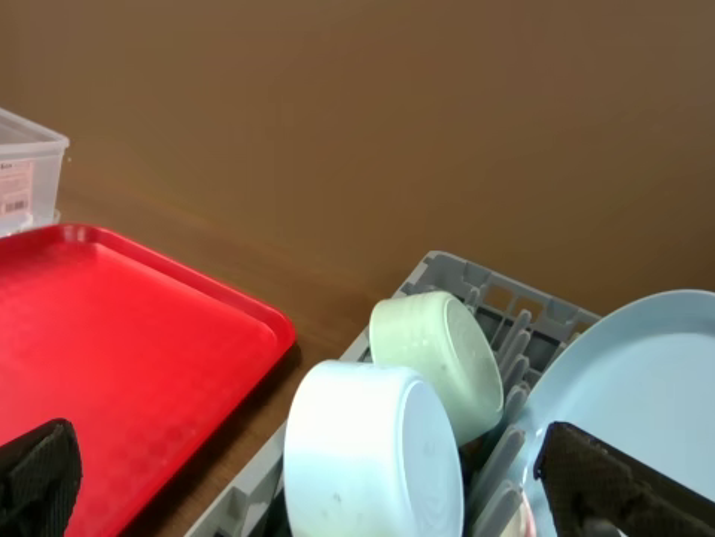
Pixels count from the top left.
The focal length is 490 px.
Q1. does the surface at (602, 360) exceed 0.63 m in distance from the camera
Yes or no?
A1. No

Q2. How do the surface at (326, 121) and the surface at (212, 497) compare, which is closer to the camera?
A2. The surface at (212, 497)

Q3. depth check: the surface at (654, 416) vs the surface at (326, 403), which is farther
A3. The surface at (654, 416)

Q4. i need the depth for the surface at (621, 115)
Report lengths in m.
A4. 0.509 m

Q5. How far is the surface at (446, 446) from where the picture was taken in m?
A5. 0.258 m

